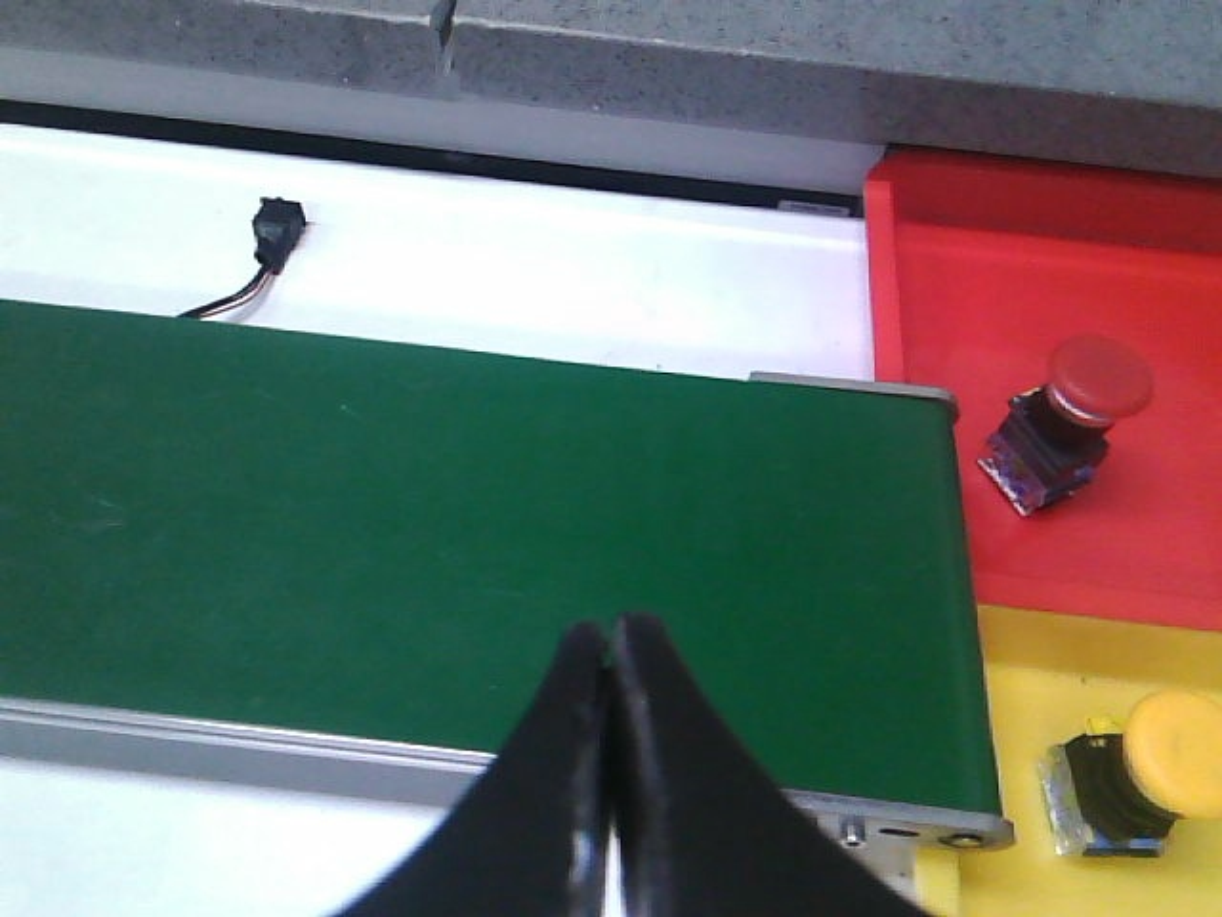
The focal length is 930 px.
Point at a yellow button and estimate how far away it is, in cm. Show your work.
Position in the image: (1173, 736)
Endpoints: (1172, 692), (1172, 810)
Size in pixels = 810 - 692 = 118 px
Actual size: about 3.6 cm
Distance = focal length * actual size / size in pixels = 930 * 3.6 / 118 = 28.4 cm
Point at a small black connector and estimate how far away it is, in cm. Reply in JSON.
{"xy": [277, 224], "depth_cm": 45.9}
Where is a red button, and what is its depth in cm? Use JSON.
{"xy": [1100, 381], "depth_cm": 34.0}
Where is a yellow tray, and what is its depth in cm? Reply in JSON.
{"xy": [1058, 669], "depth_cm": 35.4}
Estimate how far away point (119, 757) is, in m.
0.309
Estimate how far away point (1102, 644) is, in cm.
34.4
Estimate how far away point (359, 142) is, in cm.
51.3
